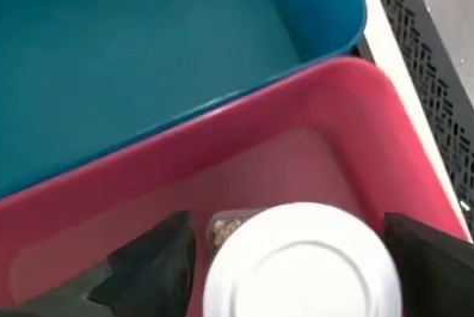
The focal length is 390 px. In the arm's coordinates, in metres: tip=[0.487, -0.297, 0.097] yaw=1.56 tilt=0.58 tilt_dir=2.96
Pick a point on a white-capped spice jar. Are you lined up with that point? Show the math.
White-capped spice jar: pixel (301, 291)
Spot straight below the gripper: (293, 225)
Offset right in the image: about -0.004 m
Offset up in the image: about -0.015 m
Image right, in the arm's axes = (cos(yaw), sin(yaw)) = (cos(1.56), sin(1.56)) = (0.011, 1.000)
Image up, in the arm's axes = (-sin(yaw), cos(yaw)) = (-1.000, 0.011)
Move = offset right * image right + offset up * image up = -0.004 * (0.011, 1.000) + (-0.015) * (-1.000, 0.011) = (0.015, -0.004) m
Target = tip + move = (0.487, -0.297) + (0.015, -0.004) = (0.502, -0.301) m
Length of the move = sqrt(0.015^2 + (-0.004)^2) = 0.016 m
Lined up (within 0.02 m)? 0.016 < 0.02, so yes
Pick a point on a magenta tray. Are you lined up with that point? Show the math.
Magenta tray: pixel (263, 164)
Spot straight below the gripper: (293, 225)
Offset right in the image: about 0.002 m
Offset up in the image: about 0.033 m
Image right, in the arm's axes = (cos(yaw), sin(yaw)) = (cos(1.56), sin(1.56)) = (0.011, 1.000)
Image up, in the arm's axes = (-sin(yaw), cos(yaw)) = (-1.000, 0.011)
Move = offset right * image right + offset up * image up = 0.002 * (0.011, 1.000) + 0.033 * (-1.000, 0.011) = (-0.033, 0.002) m
Target = tip + move = (0.487, -0.297) + (-0.033, 0.002) = (0.454, -0.295) m
Length of the move = sqrt((-0.033)^2 + 0.002^2) = 0.033 m
Lined up (within 0.02 m)? 0.033 >= 0.02, so no
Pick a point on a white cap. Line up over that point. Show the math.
White cap: pixel (228, 303)
Spot straight below the gripper: (293, 225)
Offset right in the image: about -0.019 m
Offset up in the image: about -0.017 m
Image right, in the arm's axes = (cos(yaw), sin(yaw)) = (cos(1.56), sin(1.56)) = (0.011, 1.000)
Image up, in the arm's axes = (-sin(yaw), cos(yaw)) = (-1.000, 0.011)
Move = offset right * image right + offset up * image up = -0.019 * (0.011, 1.000) + (-0.017) * (-1.000, 0.011) = (0.017, -0.019) m
Target = tip + move = (0.487, -0.297) + (0.017, -0.019) = (0.504, -0.316) m
Length of the move = sqrt(0.017^2 + (-0.019)^2) = 0.025 m
Lined up before moving (within 0.02 m)? 0.025 >= 0.02, so no
